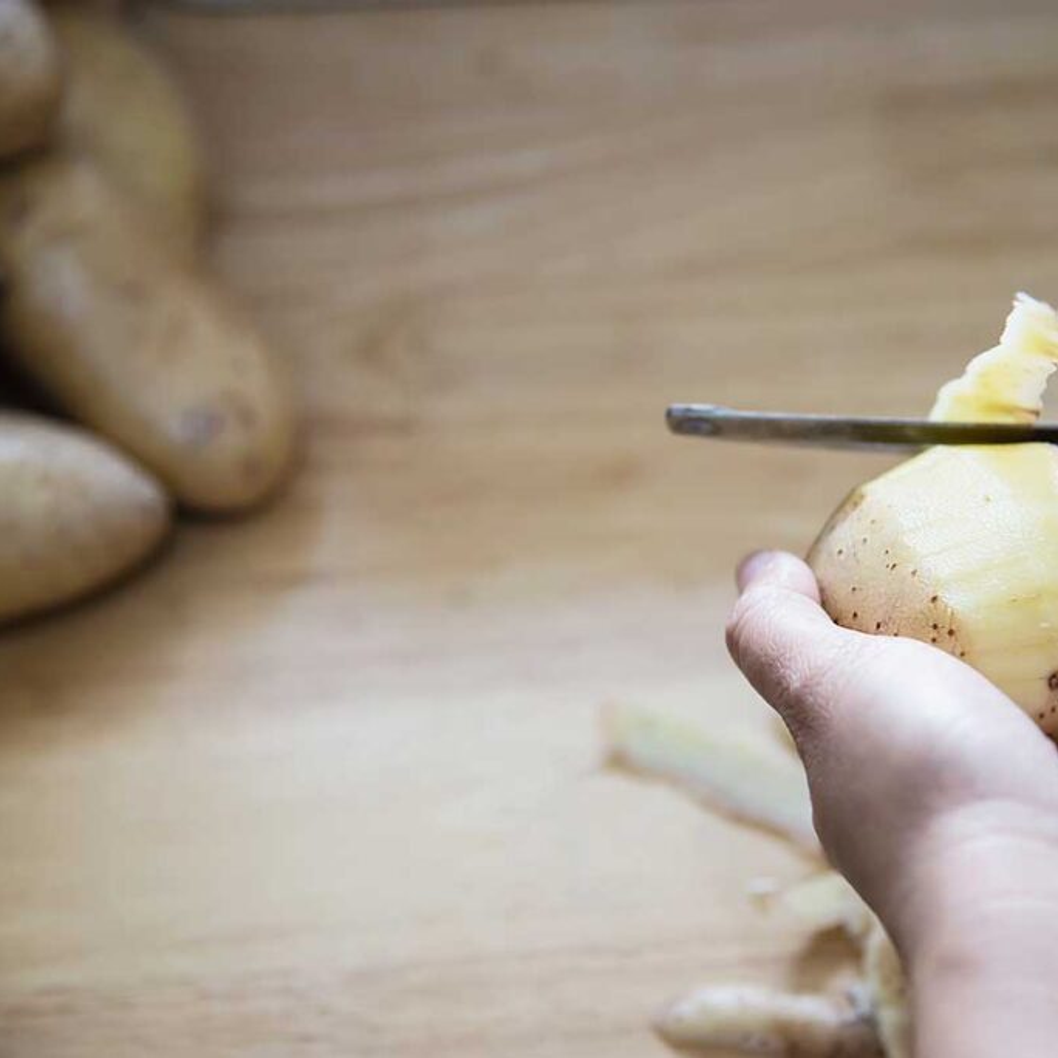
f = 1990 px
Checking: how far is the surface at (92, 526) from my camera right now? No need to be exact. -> 50 centimeters
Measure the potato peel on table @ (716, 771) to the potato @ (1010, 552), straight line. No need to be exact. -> 14 centimeters
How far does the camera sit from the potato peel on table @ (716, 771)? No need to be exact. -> 48 centimeters
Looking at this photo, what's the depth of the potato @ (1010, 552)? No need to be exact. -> 36 centimeters
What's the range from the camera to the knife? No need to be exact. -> 40 centimeters
